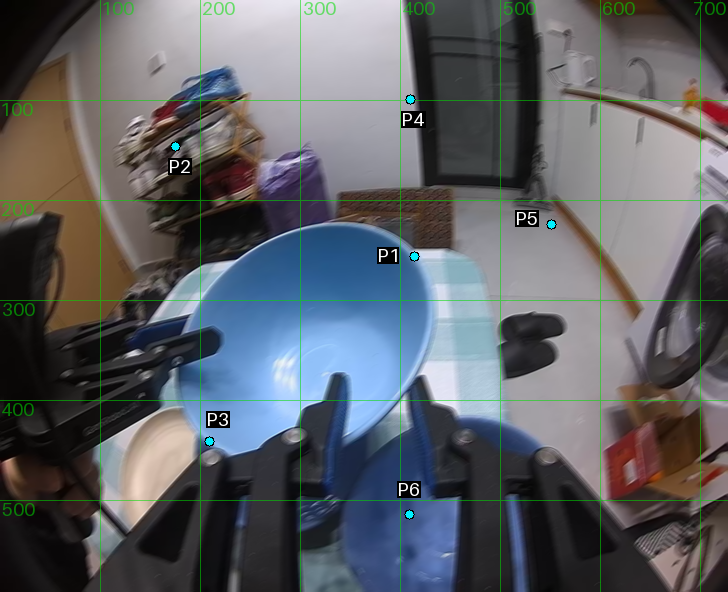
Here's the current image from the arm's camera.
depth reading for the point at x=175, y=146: 797 millimeters.
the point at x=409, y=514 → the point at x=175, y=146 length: 1403 millimeters.
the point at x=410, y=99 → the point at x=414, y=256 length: 1035 millimeters.
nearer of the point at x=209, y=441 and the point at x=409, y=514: The point at x=209, y=441.
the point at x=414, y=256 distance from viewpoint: 163 millimeters.
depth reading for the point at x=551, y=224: 1420 millimeters.
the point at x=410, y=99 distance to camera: 827 millimeters.
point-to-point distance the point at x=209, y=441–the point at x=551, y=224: 1861 millimeters.
